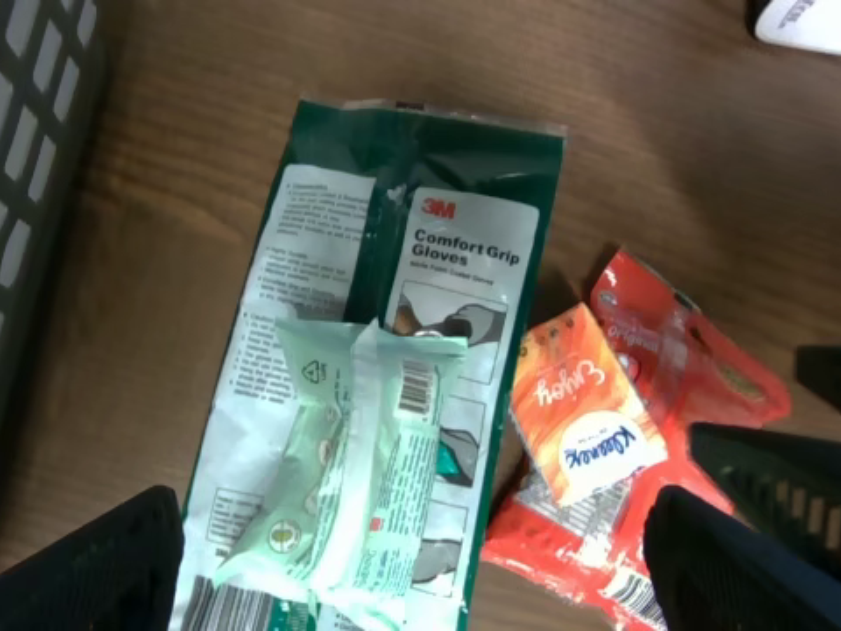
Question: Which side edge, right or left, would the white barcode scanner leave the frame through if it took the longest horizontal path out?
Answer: left

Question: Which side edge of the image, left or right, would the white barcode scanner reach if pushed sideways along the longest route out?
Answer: left

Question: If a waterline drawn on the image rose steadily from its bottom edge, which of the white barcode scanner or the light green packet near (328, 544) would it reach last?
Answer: the white barcode scanner

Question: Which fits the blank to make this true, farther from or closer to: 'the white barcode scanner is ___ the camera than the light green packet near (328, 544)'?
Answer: farther from

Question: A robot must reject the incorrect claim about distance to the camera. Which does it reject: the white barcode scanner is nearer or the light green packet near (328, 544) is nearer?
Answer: the white barcode scanner is nearer

